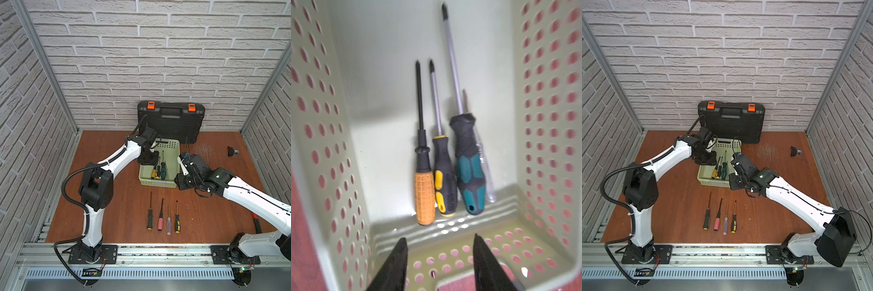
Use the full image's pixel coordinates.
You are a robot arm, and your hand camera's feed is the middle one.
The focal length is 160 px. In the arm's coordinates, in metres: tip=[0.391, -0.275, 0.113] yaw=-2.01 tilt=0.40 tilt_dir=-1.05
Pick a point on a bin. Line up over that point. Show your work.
Bin: pixel (547, 101)
Going straight down, the gripper lands at: (422, 189)
Error right in the picture ≈ 0.121 m
Error up in the picture ≈ 0.084 m
Picture right, in the arm's axes = (cos(yaw), sin(yaw)) = (cos(-2.01), sin(-2.01)) = (-0.425, -0.905)
Picture up, in the arm's axes = (-sin(yaw), cos(yaw)) = (0.905, -0.425)
Move = error right × picture right + error up × picture up = 0.121 × (-0.425, -0.905) + 0.084 × (0.905, -0.425) = (0.025, -0.145) m
Target = tip + move = (0.391, -0.275) + (0.025, -0.145) = (0.416, -0.420) m
Length of the move = √(0.025² + (-0.145)²) = 0.147 m
Lined up to begin with (within 0.02 m)? 0.147 ≥ 0.02, so no
